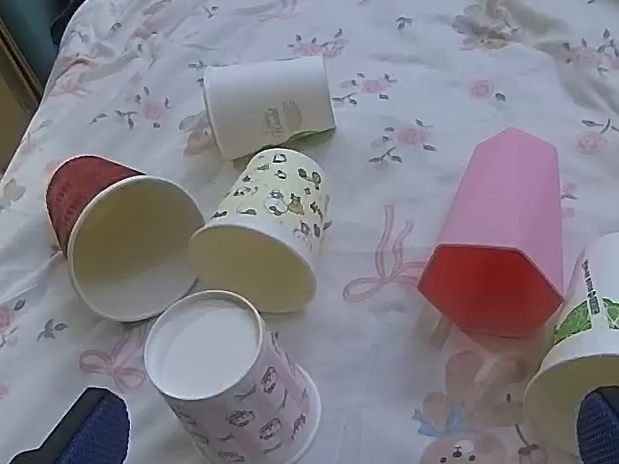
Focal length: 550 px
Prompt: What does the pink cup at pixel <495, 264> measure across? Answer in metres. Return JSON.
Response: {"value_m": 0.055}

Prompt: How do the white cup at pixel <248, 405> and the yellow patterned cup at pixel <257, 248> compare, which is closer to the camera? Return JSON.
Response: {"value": "white cup"}

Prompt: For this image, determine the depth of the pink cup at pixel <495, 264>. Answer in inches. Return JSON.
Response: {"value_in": 9.0}

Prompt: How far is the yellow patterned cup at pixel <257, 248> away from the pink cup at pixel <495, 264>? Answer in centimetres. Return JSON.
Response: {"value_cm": 11.5}

